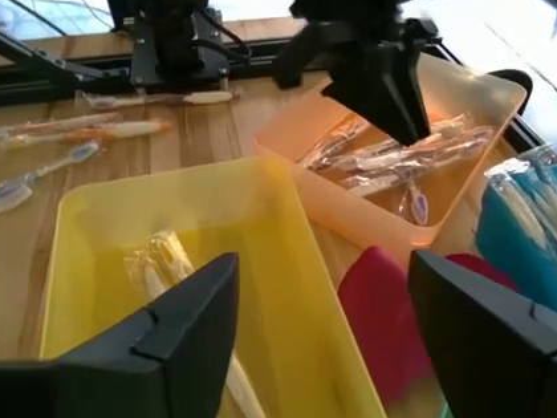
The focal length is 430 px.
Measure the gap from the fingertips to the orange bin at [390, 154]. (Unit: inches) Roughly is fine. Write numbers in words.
Fourteen inches
